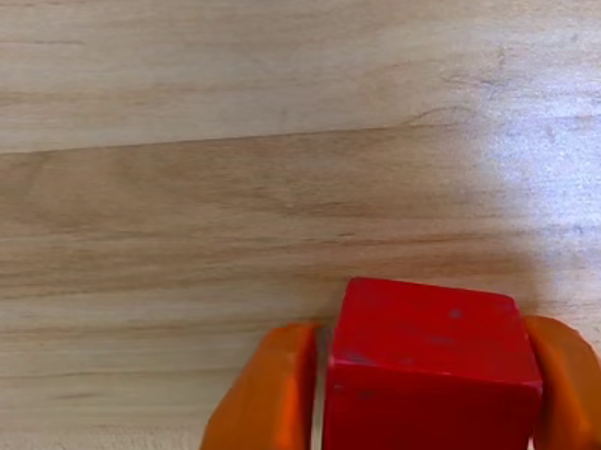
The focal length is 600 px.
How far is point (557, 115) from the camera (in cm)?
12.6
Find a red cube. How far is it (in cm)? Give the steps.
Position in the image: (434, 387)
Edge pixels: (326, 381), (541, 405)
Size in the image = √((541 - 326)² + (405 - 381)²) = 216 px
Real size ≈ 4.0 cm
Distance = focal length · real size / size in the image = 600 · 4.0 / 216 = 11.1 cm
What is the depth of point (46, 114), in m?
0.131
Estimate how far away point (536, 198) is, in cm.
13.4
